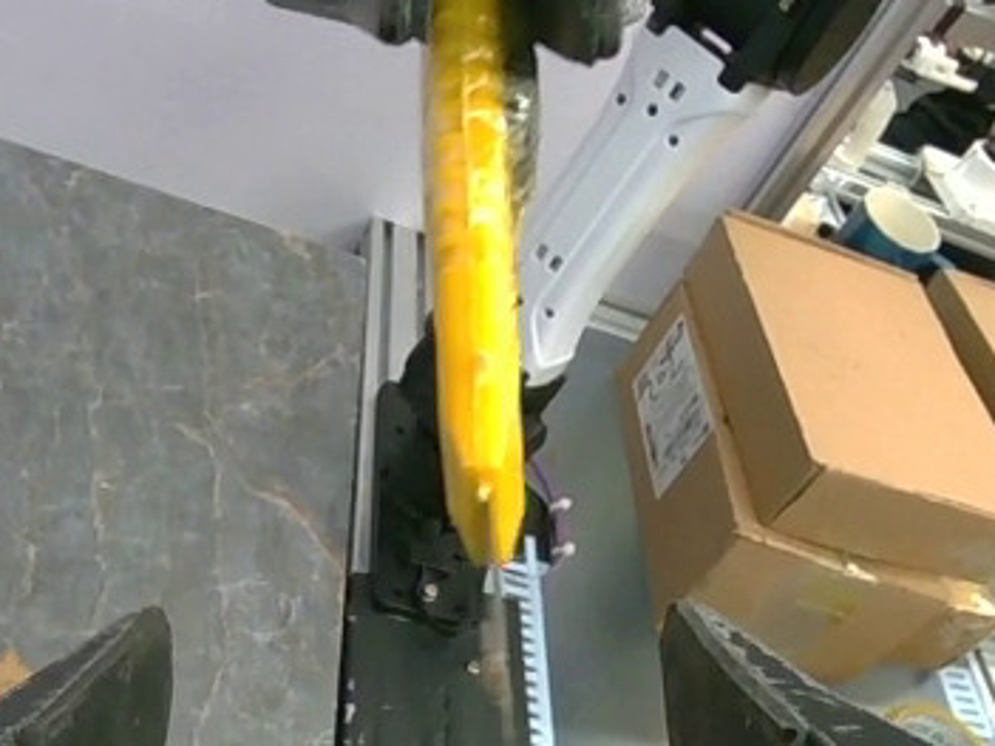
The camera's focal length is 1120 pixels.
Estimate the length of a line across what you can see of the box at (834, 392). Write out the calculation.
Actual span: about 28.7 cm
Edges: (743, 217), (929, 571)
Span in pixels = sqrt((929 - 743)^2 + (571 - 217)^2) = 400 px
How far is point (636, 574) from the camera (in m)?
0.780
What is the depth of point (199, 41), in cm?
81.8
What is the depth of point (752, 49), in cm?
50.6
